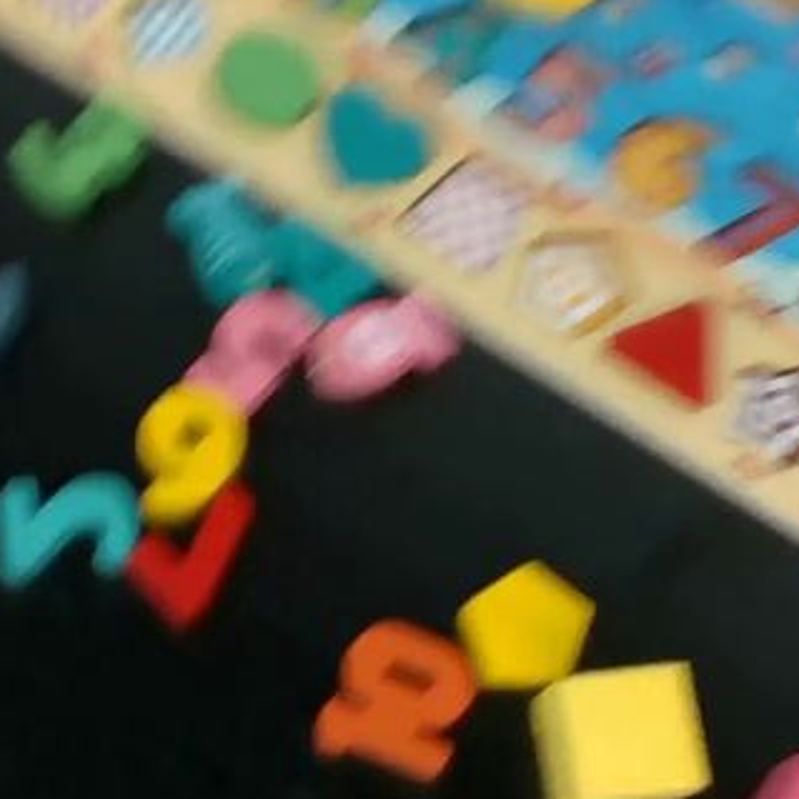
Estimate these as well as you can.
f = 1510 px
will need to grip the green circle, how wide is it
Around 0.038 meters across.

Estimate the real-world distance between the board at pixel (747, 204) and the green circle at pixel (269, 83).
Around 0.171 meters, point to point.

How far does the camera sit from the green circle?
It's roughly 0.524 meters from the lens.

